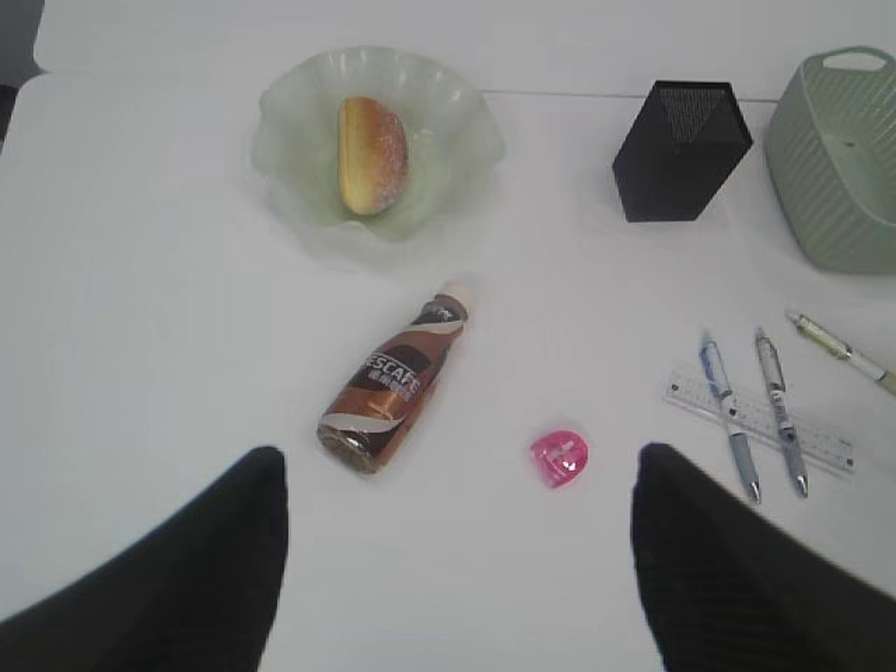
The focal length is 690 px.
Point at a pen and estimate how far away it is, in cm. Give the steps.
Pixel: (710, 357)
Edges: (704, 337), (759, 502)
Apparent size = sqrt((759 - 704)^2 + (502 - 337)^2) = 174 px
Physical size ≈ 14.3 cm
Depth = focal length * physical size / apparent size = 690 * 14.3 / 174 = 56.7 cm
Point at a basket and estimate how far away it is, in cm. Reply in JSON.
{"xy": [826, 174], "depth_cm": 61.1}
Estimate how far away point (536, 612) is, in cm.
48.3
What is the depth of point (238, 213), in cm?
60.8
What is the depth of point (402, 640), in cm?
46.3
